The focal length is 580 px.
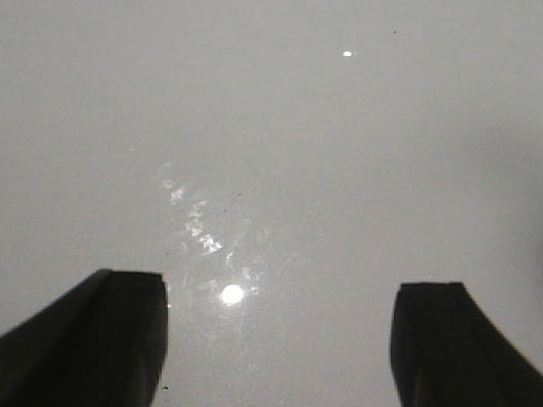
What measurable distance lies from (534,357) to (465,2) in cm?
39.0

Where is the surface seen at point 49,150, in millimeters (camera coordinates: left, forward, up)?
(174, 464, 42)

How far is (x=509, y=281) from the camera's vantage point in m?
0.389

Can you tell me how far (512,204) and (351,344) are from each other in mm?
170

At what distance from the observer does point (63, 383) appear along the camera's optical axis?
84mm

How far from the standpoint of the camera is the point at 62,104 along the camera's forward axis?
0.499 meters

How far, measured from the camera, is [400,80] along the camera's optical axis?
1.708 feet

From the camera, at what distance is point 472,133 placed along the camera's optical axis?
1.565 ft

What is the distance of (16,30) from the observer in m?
0.565

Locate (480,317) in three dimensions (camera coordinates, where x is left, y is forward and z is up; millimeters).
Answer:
(-36, 100, -19)

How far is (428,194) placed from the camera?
43.6 centimetres

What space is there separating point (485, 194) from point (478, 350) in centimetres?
37.0

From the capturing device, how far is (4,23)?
572 millimetres

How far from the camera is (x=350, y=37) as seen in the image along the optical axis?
56.0 centimetres

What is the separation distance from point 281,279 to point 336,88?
0.661ft

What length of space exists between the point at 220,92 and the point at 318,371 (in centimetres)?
26.3

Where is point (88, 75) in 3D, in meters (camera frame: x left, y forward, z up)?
(0.162, 0.523, 0.114)

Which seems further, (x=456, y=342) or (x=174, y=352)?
(x=174, y=352)

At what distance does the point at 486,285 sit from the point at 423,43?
10.54 inches

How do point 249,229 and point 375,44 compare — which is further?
point 375,44

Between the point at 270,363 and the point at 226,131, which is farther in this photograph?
the point at 226,131

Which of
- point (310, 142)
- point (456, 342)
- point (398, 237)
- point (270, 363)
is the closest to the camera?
point (456, 342)

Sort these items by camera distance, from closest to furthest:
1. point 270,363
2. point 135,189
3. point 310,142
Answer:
point 270,363, point 135,189, point 310,142
